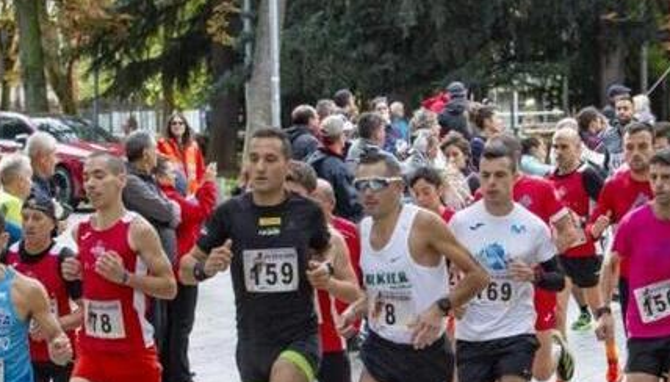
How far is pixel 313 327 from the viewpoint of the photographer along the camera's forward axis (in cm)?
1007

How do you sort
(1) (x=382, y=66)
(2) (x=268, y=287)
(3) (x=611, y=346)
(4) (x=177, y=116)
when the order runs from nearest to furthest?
(2) (x=268, y=287) → (3) (x=611, y=346) → (4) (x=177, y=116) → (1) (x=382, y=66)

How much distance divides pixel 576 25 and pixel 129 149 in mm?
29548

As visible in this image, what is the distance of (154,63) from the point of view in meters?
50.4

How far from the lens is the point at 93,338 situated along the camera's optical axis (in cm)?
1086

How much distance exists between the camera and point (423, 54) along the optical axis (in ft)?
149

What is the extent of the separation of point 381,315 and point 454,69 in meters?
34.9

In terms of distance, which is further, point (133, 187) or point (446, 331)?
point (133, 187)

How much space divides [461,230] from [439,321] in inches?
64.7

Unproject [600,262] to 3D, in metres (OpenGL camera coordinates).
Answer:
(1.93, -0.52, -17.26)

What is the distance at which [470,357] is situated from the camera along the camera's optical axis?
1105 centimetres

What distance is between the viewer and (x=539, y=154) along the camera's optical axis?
2130 centimetres

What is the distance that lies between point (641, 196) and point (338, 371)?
3934 millimetres

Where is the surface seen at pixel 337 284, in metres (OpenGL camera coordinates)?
(0.01, -0.38, -9.78)

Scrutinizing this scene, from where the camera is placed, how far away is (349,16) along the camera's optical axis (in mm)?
45091

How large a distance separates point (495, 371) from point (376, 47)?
34575 mm

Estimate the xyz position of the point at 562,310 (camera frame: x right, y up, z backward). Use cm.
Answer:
(151, -79, -1579)

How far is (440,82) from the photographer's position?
4513 centimetres

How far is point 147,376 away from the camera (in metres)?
10.9

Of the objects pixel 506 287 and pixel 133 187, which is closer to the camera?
pixel 506 287

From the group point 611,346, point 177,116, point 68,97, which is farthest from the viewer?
point 68,97

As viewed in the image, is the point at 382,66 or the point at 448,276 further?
the point at 382,66

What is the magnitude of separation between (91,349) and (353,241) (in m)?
2.30
